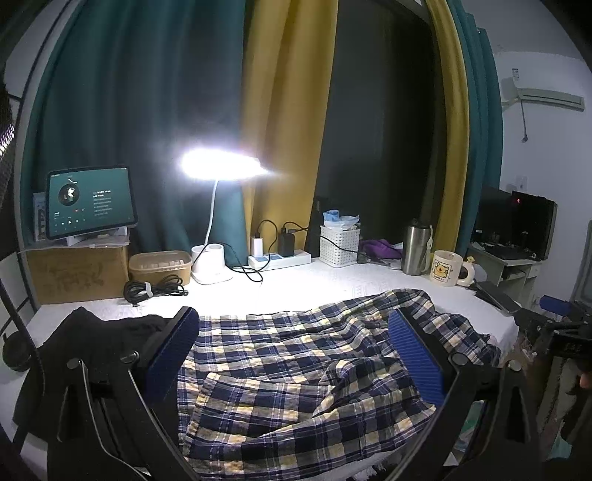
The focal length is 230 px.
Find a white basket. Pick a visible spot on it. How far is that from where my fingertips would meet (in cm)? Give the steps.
Where the fingertips would meet: pixel (293, 303), depth: about 13.1 cm
White basket: pixel (348, 239), depth: about 67.2 cm
Ahead = object depth - fingertip depth = 67.2 - 13.1 = 54.1 cm
Right of the fingertips: about 16.6 cm
Down from the fingertips: about -4.9 cm
Distance = sqrt(ahead^2 + right^2 + down^2) = sqrt(54.1^2 + 16.6^2 + (-4.9)^2) = 56.8 cm
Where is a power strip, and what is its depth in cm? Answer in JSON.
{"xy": [300, 258], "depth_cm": 69.7}
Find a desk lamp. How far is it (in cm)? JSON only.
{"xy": [204, 164], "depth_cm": 39.5}
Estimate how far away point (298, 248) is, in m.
0.753
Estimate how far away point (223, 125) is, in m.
0.448
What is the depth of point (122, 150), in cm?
43.1
